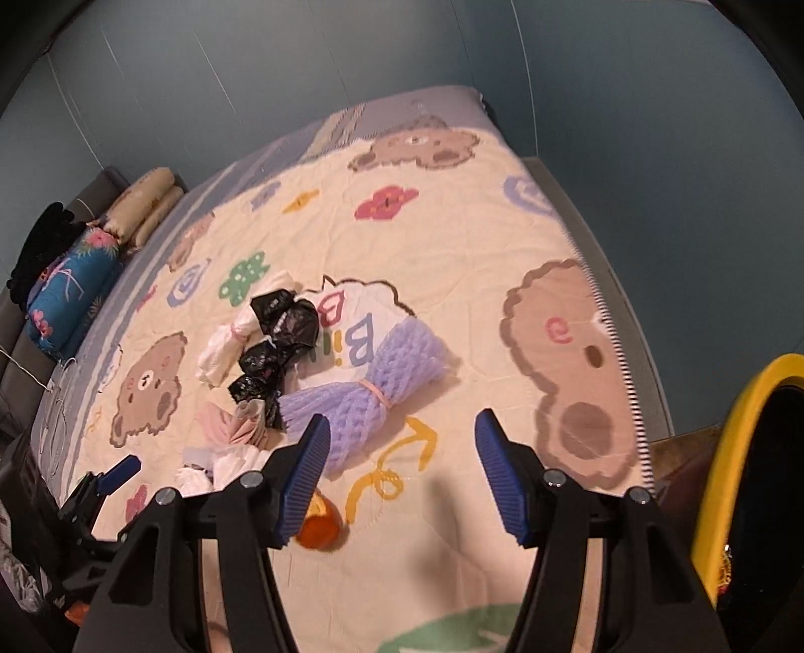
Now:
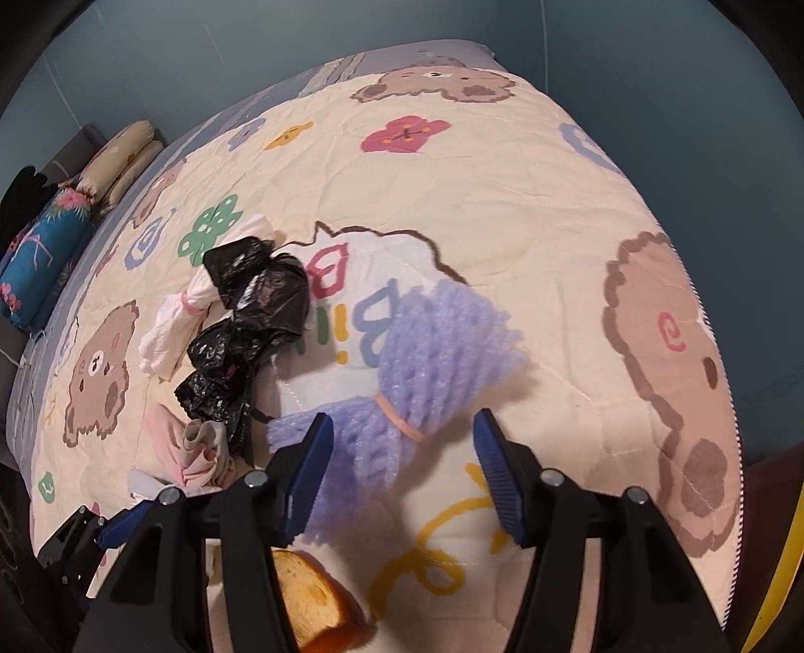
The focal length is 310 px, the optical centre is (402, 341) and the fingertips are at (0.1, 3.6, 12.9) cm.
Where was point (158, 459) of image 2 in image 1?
[208, 439]
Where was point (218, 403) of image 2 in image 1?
[258, 395]
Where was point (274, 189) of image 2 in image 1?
[293, 249]
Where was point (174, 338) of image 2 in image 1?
[224, 355]
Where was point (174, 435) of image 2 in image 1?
[224, 418]
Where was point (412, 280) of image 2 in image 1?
[381, 312]
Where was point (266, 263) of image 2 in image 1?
[291, 305]
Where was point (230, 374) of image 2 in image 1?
[268, 375]
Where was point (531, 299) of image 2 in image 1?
[452, 319]
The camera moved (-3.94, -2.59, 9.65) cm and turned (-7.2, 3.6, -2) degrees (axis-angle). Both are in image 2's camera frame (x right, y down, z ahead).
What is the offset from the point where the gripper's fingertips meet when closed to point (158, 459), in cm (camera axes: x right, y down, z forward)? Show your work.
Match in image 1: (208, 439)
Lens distortion: too large to triangulate
Estimated depth ~ 16.4 cm
Right of the camera ~ -18.1 cm
Down from the camera ~ 8.8 cm
From the fingertips = (right, down, depth) - fingertips = (-18.1, 8.8, 16.4) - (0.1, 3.6, 12.9) = (-18.2, 5.2, 3.5) cm
Would closing now pinch that exact spot? no
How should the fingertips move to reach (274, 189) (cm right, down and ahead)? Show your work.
Match in image 1: (293, 249)
Lens distortion: too large to triangulate
Estimated depth ~ 26.6 cm
Right of the camera ~ -12.9 cm
Down from the camera ~ -15.4 cm
From the fingertips = (right, down, depth) - fingertips = (-12.9, -15.4, 26.6) - (0.1, 3.6, 12.9) = (-13.0, -19.0, 13.7) cm
Would closing now pinch that exact spot? no
